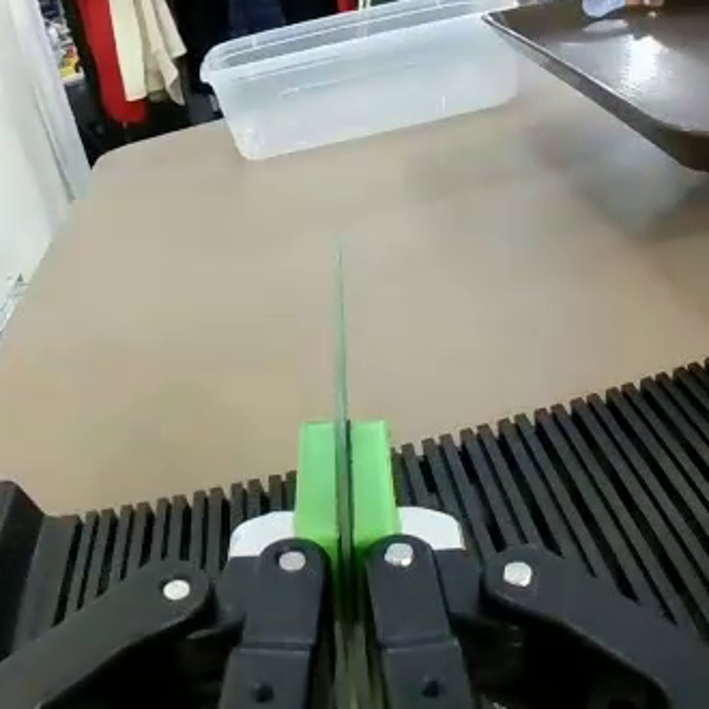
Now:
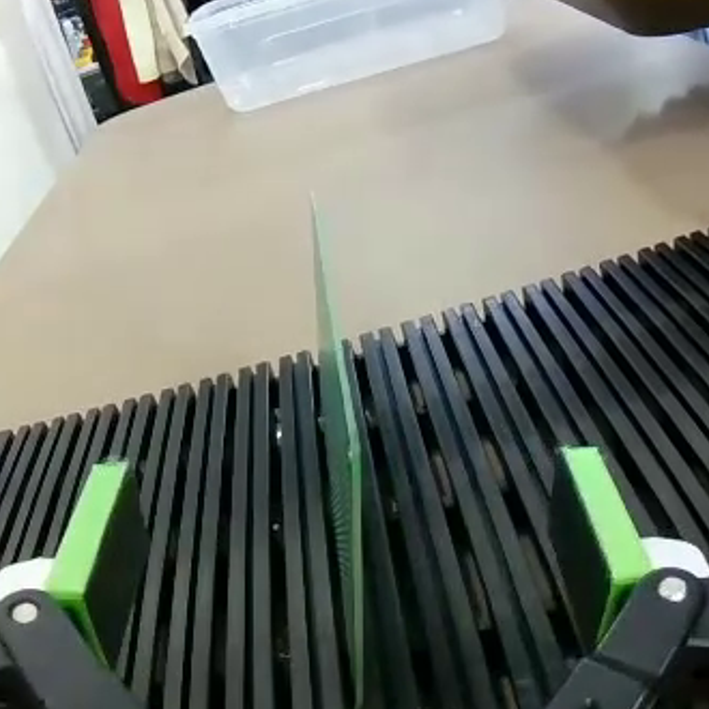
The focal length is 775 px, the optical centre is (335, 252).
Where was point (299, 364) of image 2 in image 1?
hidden
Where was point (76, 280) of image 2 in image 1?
[105, 339]
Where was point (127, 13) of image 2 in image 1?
[119, 30]
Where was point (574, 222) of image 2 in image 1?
[603, 323]
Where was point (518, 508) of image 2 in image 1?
hidden
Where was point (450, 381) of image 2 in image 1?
[512, 494]
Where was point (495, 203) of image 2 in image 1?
[524, 294]
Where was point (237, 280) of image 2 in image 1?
[277, 358]
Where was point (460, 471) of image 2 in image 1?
hidden
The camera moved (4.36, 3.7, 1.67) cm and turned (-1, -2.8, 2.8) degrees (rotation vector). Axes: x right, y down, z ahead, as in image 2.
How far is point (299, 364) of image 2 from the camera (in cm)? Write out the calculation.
Same point in image 1: hidden, so can't triangulate
Depth ≈ 27.9 cm
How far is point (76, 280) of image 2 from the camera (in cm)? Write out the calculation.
Same point in image 1: (105, 339)
Lens distortion: too large to triangulate
Depth ≈ 48.4 cm
